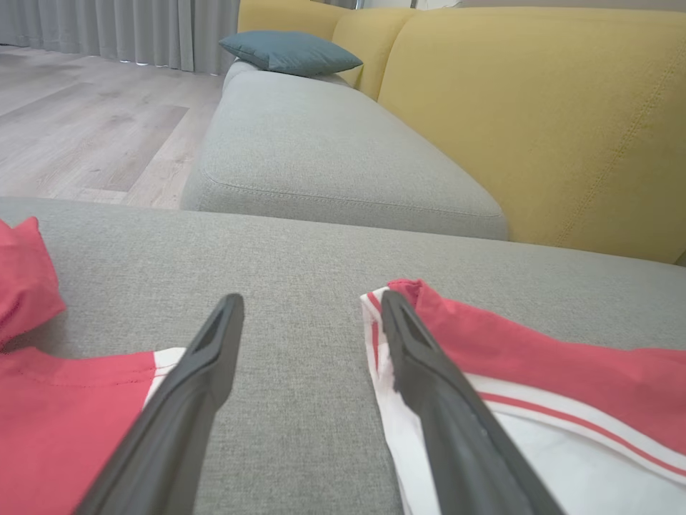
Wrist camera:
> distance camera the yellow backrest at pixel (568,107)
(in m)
0.605 metres
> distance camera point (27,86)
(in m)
1.795 metres
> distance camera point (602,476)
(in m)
0.161 metres
